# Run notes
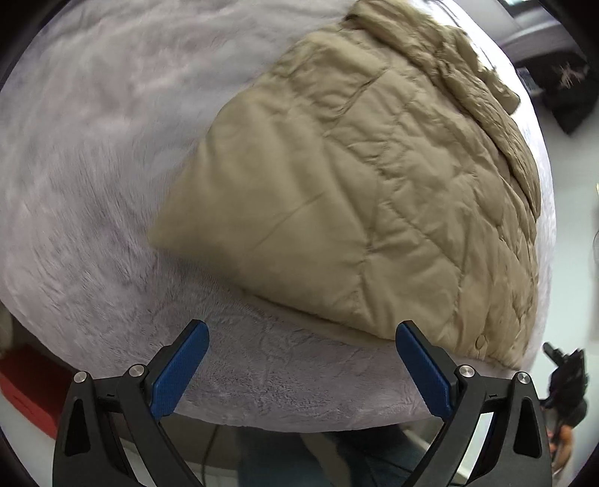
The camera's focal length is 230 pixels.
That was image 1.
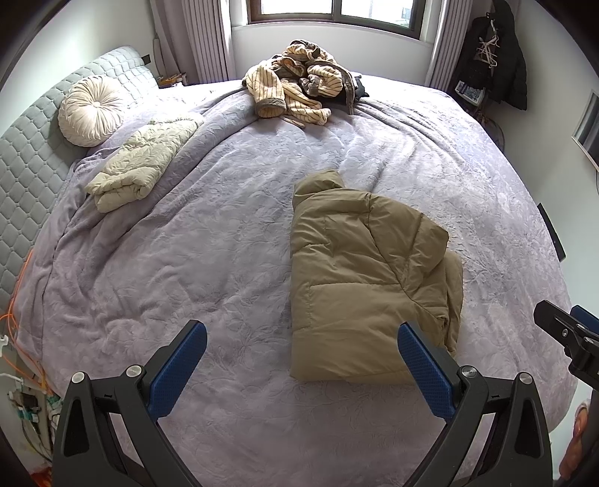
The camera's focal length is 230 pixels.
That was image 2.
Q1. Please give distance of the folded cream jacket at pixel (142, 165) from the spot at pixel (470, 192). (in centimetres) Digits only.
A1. 96.5

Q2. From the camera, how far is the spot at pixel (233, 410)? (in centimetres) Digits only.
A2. 31.0

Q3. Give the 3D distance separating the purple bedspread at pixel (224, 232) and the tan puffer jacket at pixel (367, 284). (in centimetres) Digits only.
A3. 33.8

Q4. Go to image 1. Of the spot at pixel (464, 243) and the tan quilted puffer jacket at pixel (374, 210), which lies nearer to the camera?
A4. tan quilted puffer jacket at pixel (374, 210)

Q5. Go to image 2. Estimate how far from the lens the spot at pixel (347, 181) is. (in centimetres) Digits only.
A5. 56.3

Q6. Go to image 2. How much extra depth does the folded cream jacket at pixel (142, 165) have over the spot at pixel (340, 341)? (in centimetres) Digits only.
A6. 20.2

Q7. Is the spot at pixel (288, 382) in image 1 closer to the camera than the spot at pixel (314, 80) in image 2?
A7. yes

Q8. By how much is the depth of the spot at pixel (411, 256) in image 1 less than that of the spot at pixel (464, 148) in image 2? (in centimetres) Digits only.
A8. 56.4

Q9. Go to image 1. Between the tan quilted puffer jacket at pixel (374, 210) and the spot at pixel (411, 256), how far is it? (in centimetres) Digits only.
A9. 3.9

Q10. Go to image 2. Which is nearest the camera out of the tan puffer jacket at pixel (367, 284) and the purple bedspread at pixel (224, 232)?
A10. tan puffer jacket

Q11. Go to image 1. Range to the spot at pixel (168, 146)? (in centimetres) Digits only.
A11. 12.6

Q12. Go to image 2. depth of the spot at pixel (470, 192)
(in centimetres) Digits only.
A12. 56.9

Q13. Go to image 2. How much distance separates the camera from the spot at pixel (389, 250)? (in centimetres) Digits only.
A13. 32.8

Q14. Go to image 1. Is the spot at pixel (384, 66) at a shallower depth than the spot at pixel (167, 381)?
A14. no

